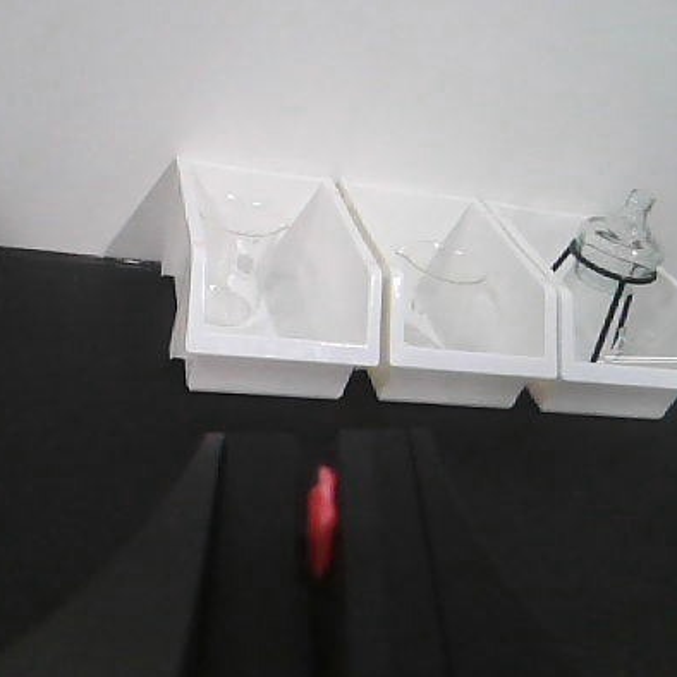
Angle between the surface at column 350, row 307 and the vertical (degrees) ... 10°
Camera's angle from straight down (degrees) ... 59°
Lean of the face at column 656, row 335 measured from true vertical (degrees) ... 9°
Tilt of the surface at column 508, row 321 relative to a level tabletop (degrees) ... 72°
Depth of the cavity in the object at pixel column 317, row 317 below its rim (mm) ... 108 mm
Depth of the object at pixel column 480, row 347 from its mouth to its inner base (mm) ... 100 mm
